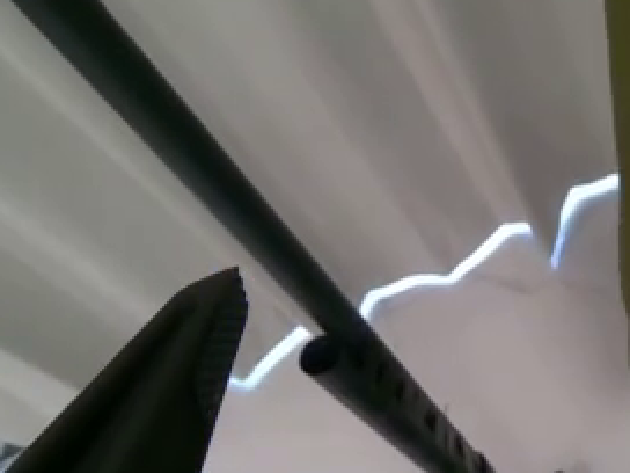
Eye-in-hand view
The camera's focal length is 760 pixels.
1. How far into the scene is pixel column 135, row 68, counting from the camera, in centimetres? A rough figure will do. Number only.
30
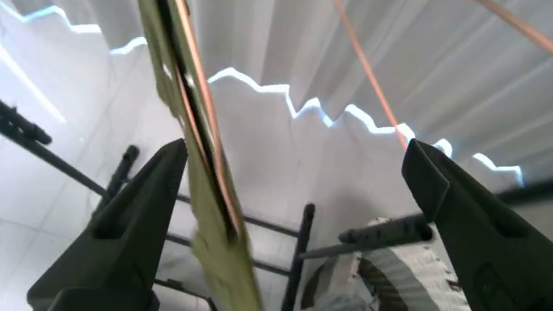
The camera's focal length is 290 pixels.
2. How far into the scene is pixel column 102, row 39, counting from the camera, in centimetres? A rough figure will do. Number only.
125
